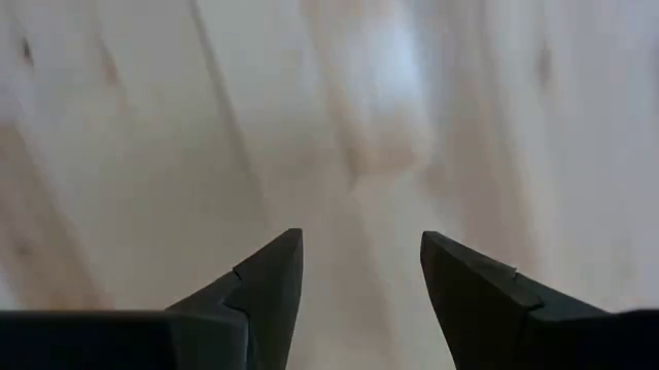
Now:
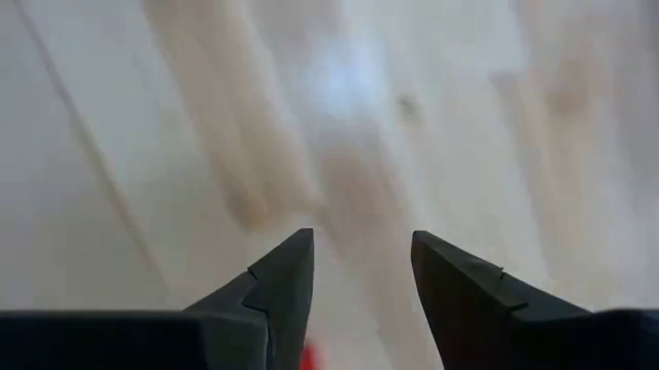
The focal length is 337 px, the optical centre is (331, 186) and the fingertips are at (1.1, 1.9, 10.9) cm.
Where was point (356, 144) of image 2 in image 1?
[479, 100]
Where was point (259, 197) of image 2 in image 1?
[373, 149]
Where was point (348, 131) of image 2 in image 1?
[473, 86]
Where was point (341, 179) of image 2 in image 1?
[459, 134]
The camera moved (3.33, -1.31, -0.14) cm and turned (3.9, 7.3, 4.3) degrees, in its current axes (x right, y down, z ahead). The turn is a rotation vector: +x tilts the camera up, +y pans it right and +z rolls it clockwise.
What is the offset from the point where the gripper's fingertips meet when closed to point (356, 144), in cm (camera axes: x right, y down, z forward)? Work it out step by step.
Match in image 1: (479, 100)
Lens distortion: small
With the camera's turn undone = (479, 100) rotated by (-3.9, -7.3, -4.3) degrees = (423, 119)
Disparity in x = 423 - 356 = 67 px
Pixels from centre = 423 - 331 = 92 px
Depth = (focal length × move right - pixels from centre × move ahead) / disparity = (337 × 3.33 - 92 × (-0.14)) / 67 = (1122.21 - (-12.88)) / 67 = 1135.09 / 67 = 16.9 cm
Right of the camera = (x - centre x) × depth / focal length = (356 - 331) × 16.9 / 337 = 1.3 cm
Down from the camera = (y - centre y) × depth / focal length = (144 - 186) × 16.9 / 337 = -2.1 cm
From the fingertips = (right, down, depth) - fingertips = (1.3, -2.1, 16.9) - (1.1, 1.9, 10.9) = (0.2, -4.0, 6.0) cm
Between the fingers? no
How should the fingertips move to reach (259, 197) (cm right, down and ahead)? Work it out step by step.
Match in image 1: (373, 149)
Lens distortion: small
With the camera's turn undone = (373, 149) rotated by (-3.9, -7.3, -4.3) degrees = (328, 171)
Disparity in x = 328 - 259 = 69 px
Pixels from centre = 328 - 331 = -3 px
Depth = (focal length × move right - pixels from centre × move ahead) / disparity = (337 × 3.33 - (-3) × (-0.14)) / 69 = (1122.21 - 0.42) / 69 = 1121.79 / 69 = 16.3 cm
Right of the camera = (x - centre x) × depth / focal length = (259 - 331) × 16.3 / 337 = -3.5 cm
Down from the camera = (y - centre y) × depth / focal length = (197 - 186) × 16.3 / 337 = 0.5 cm
From the fingertips = (right, down, depth) - fingertips = (-3.5, 0.5, 16.3) - (1.1, 1.9, 10.9) = (-4.6, -1.4, 5.4) cm
Between the fingers? no
